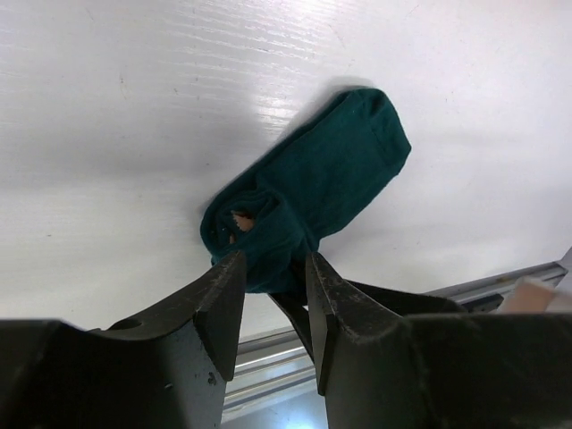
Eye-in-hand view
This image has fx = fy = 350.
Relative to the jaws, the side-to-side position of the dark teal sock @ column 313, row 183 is 2 centimeters right.
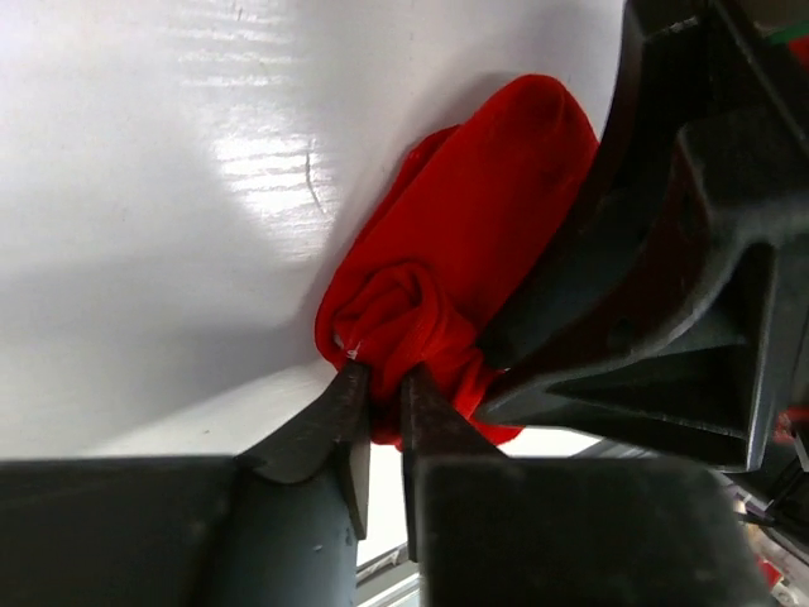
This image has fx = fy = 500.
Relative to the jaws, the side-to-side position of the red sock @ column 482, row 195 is 3 centimeters right.
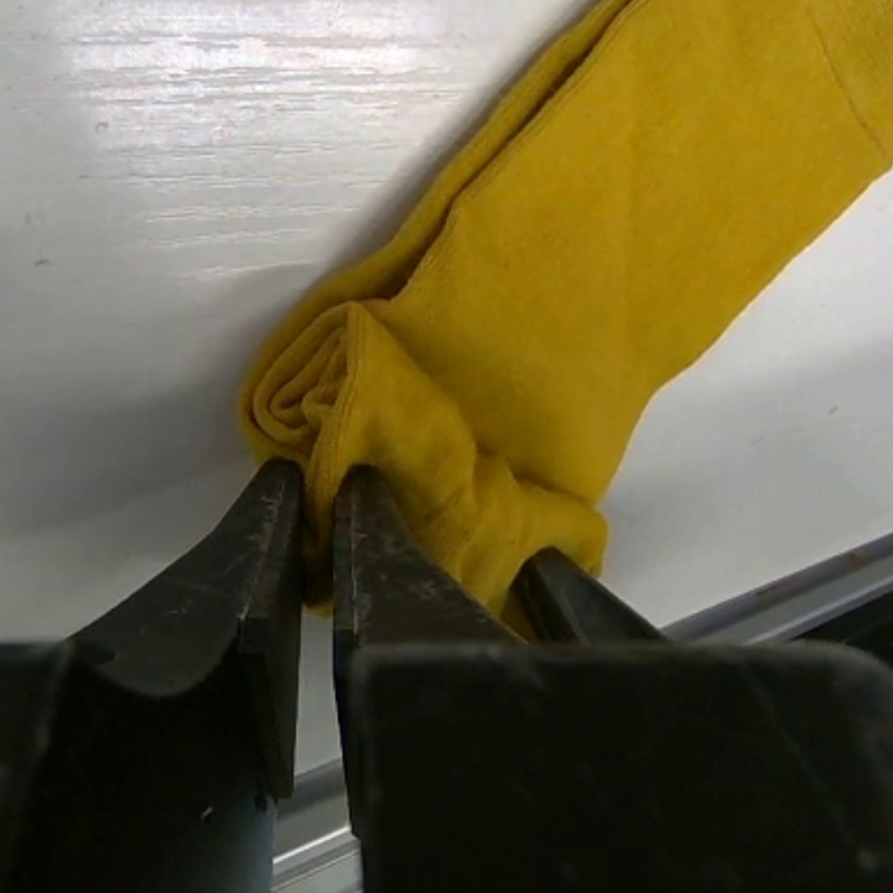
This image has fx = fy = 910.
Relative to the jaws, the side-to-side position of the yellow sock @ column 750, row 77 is 7 centimeters right.
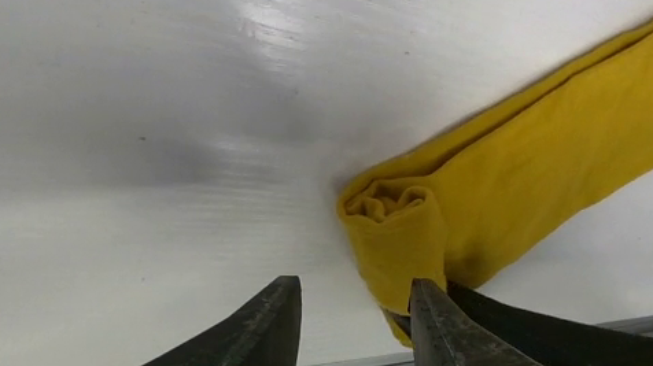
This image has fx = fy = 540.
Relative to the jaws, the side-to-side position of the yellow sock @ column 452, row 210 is 4 centimeters right.
